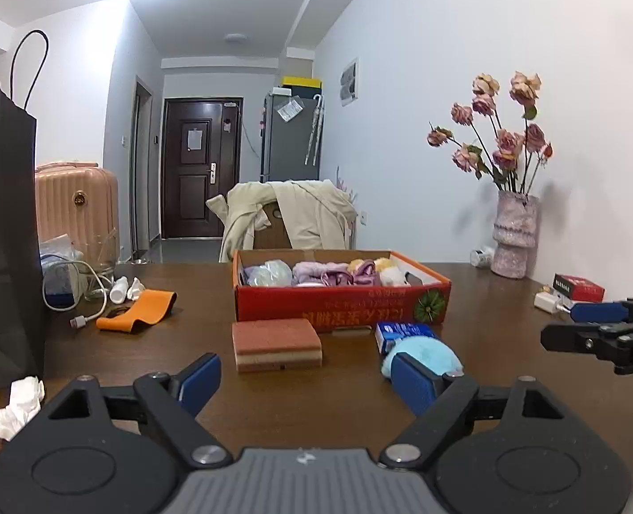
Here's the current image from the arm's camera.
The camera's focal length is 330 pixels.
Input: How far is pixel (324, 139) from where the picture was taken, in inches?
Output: 118.9 inches
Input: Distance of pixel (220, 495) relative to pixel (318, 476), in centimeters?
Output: 1.7 centimeters
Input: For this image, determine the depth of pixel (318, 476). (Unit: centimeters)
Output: 4.9 centimeters
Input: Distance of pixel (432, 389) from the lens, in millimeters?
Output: 104 millimeters
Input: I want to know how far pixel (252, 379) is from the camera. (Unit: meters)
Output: 0.336 meters
